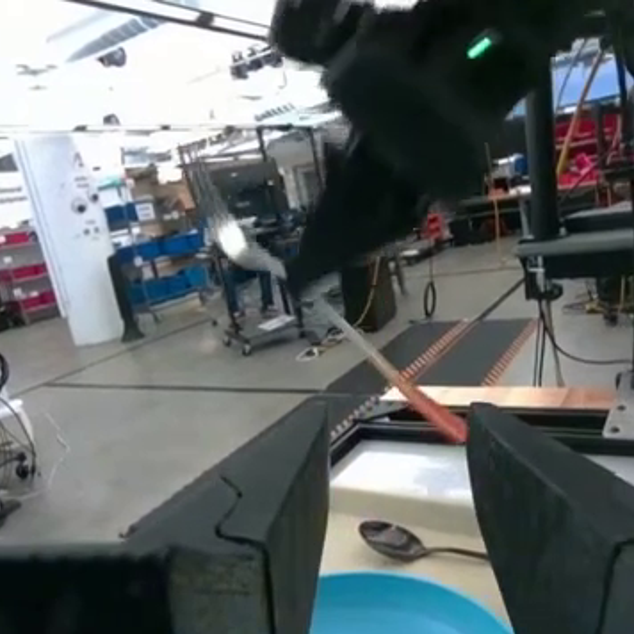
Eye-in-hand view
Robot gripper question: is the plate at pixel (374, 606) within 7.3 in of the fingertips in a straight line?
a: Yes b: No
b
What displacement of the spoon at pixel (387, 536), in camera-frame left/right, up/down and forward/back, would make it coincide with the plate at pixel (374, 606)?
0.5 in left, 0.8 in down and 3.0 in back
